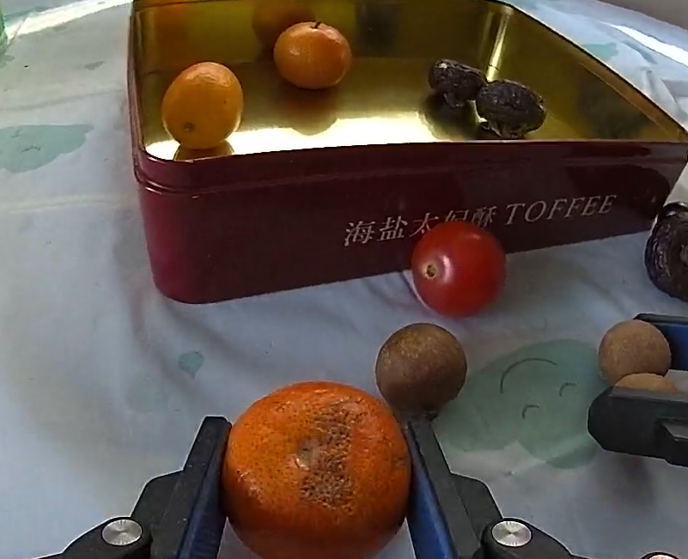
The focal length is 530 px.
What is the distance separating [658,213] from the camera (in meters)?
0.223

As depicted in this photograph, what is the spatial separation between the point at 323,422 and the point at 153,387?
6.2cm

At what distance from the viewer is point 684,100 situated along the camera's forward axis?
0.385 metres

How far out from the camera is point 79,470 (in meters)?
0.116

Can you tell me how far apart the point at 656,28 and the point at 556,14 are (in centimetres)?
29.1

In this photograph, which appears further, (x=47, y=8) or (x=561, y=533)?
(x=47, y=8)

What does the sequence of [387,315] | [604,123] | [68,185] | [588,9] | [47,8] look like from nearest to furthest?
[387,315] < [68,185] < [604,123] < [47,8] < [588,9]

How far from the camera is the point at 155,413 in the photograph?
0.132 metres

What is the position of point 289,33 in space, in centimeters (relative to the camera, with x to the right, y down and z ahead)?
(-2.7, -12.9, 25.5)

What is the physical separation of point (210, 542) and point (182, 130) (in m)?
0.163

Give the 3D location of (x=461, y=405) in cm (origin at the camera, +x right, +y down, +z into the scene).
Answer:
(3.4, 3.6, 14.8)

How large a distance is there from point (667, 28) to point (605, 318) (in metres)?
0.742

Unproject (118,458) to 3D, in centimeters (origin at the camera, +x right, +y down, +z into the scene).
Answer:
(-5.7, 4.6, 12.1)

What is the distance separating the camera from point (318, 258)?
16.6 cm

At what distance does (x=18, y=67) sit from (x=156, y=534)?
31.7 centimetres

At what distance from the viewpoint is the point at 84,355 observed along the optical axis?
14.0cm

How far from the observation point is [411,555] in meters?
0.115

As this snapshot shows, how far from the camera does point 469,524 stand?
0.269 feet

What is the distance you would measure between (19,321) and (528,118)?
24.2 centimetres

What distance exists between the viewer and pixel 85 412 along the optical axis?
12.8cm

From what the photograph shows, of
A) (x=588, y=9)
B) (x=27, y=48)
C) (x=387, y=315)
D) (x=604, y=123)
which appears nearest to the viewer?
(x=387, y=315)

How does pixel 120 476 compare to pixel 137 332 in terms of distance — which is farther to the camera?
pixel 137 332

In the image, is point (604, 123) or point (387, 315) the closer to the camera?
point (387, 315)
